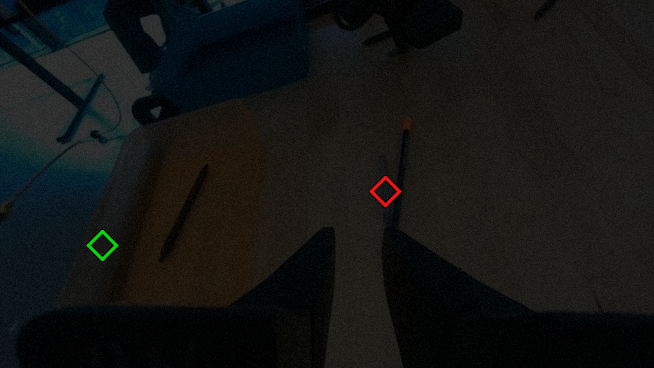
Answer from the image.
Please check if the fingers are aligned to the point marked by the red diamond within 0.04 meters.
no
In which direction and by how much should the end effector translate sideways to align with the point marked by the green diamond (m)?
left: 0.285
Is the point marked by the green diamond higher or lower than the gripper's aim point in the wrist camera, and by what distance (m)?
down: 0.145
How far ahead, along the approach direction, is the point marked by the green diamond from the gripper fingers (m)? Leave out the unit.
0.249
